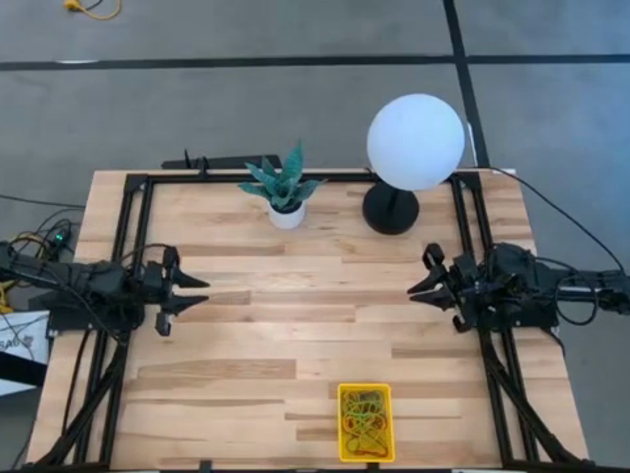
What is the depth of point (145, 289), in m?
0.814
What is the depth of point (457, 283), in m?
0.837
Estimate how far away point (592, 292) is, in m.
0.864
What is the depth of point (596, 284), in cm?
84.8
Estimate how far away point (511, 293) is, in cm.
89.0
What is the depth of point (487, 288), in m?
0.852
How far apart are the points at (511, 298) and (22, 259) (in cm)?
102.8
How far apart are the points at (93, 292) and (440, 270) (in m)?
0.699
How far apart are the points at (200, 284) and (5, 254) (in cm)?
40.0
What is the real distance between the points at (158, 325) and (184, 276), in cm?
11.8
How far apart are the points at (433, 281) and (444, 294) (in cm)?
4.2
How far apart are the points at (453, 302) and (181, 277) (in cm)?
55.8
